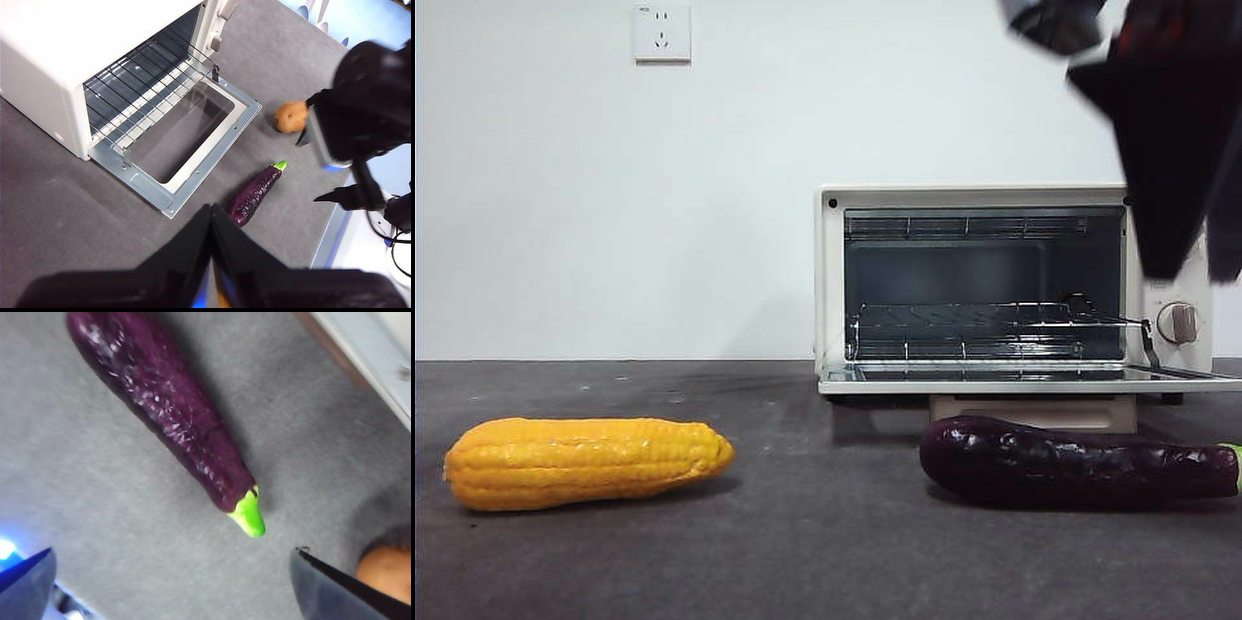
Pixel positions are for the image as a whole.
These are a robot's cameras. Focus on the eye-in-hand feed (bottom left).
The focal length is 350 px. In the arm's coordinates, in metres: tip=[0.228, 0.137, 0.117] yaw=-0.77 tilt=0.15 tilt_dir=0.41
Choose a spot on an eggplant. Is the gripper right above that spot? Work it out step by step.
Eggplant: pixel (162, 404)
Spot straight below the gripper: (166, 489)
Error right in the image ≈ -0.004 m
Error up in the image ≈ 0.057 m
Image right, in the arm's axes = (cos(yaw), sin(yaw)) = (cos(-0.77), sin(-0.77)) = (0.718, -0.696)
Image up, in the arm's axes = (-sin(yaw), cos(yaw)) = (0.696, 0.718)
Move = error right × image right + error up × image up = -0.004 × (0.718, -0.696) + 0.057 × (0.696, 0.718) = (0.037, 0.044) m
Goal = tip + move = (0.228, 0.137) + (0.037, 0.044) = (0.265, 0.181) m
Distance to move = √(0.037² + 0.044²) = 0.057 m
Lined up (within 0.02 m)? 0.057 ≥ 0.02, so no
